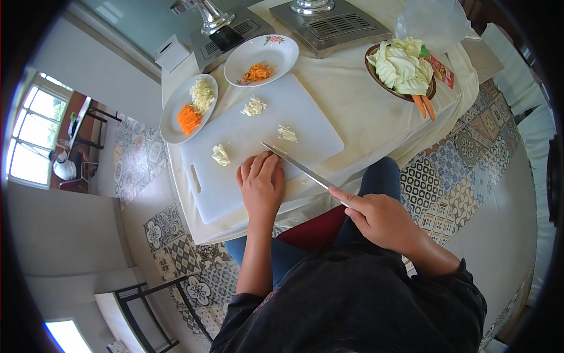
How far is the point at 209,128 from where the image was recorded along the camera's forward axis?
0.410 meters

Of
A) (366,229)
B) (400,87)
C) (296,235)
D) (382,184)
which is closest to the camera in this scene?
(366,229)

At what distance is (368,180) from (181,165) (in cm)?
58.5

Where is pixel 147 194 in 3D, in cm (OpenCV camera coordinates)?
(-137.4, 13.2, 142.4)

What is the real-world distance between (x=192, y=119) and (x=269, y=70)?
9.28 inches

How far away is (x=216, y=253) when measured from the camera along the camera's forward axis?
115.6cm

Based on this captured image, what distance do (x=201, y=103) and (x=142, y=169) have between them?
1708mm

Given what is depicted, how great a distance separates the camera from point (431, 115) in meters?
0.236

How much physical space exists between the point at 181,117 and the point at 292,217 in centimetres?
79.6

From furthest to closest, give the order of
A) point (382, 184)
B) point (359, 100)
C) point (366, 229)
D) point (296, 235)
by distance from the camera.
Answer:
1. point (296, 235)
2. point (382, 184)
3. point (359, 100)
4. point (366, 229)

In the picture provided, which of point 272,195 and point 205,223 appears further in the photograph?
point 205,223

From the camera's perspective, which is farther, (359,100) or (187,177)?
(187,177)

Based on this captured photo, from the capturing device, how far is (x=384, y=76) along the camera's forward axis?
0.283 metres

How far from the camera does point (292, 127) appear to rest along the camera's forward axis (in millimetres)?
361

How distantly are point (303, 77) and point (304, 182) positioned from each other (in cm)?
24.9

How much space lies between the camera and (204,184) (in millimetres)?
393

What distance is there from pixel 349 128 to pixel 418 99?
0.167 metres

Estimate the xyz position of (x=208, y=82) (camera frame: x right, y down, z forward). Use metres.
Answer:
(-0.216, -0.279, 0.424)

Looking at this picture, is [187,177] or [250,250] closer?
[250,250]

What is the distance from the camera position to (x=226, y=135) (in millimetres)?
396

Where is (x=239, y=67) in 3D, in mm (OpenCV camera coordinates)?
(-125, -309, 412)

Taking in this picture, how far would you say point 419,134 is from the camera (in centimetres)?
45.7

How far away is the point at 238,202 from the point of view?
1.220ft
